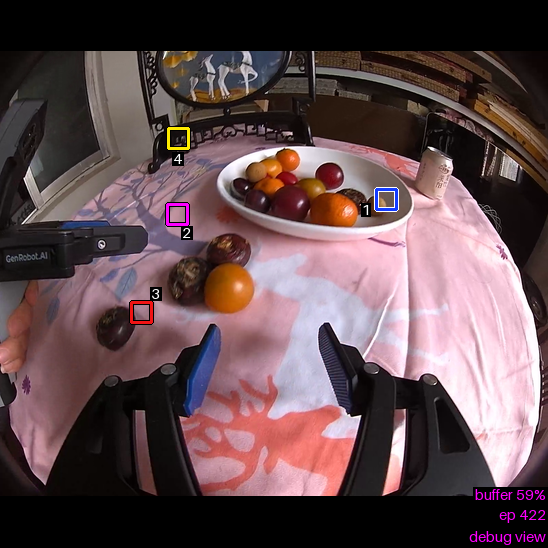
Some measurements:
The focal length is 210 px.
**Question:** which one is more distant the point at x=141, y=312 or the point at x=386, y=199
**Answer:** The point at x=386, y=199.

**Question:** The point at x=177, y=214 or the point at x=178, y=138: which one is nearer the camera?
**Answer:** The point at x=177, y=214.

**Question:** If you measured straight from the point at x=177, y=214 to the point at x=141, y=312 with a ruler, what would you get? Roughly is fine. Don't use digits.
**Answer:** Fourteen centimetres.

